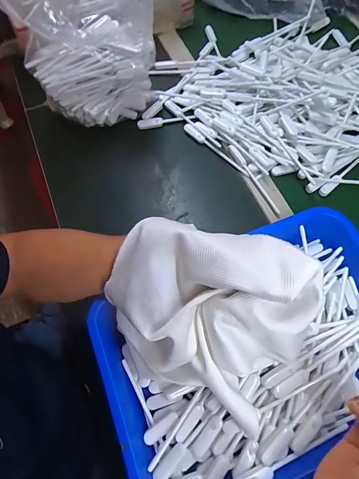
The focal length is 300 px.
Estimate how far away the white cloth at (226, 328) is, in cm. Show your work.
Edge pixels: (114, 265), (298, 355)
Actual size ≈ 21.0 cm
Apparent size = √((298 - 114)² + (355 - 265)²) = 205 px
Distance = focal length · actual size / apparent size = 300 · 21.0 / 205 = 30.7 cm
